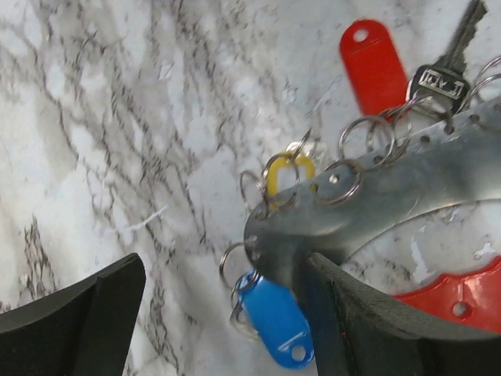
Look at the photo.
Would the blue tag at (270, 306) be too wide for fingers opened to 5 centimetres? Write 1 for yes and 0 for no.
0
What horizontal direction, left or right, takes the red tag at (375, 70) to the yellow tag at (282, 177) in this picture?
Left.
Please say whether the red tag at (375, 70) appears left or right of the blue tag at (270, 306) in the photo.
Right.
If the silver key stays put, which way does the yellow tag at (282, 177) go to reach it, right or left?
Right.
Image-space vertical direction needed to move the yellow tag at (282, 177) onto the silver key: up or down?
Up.
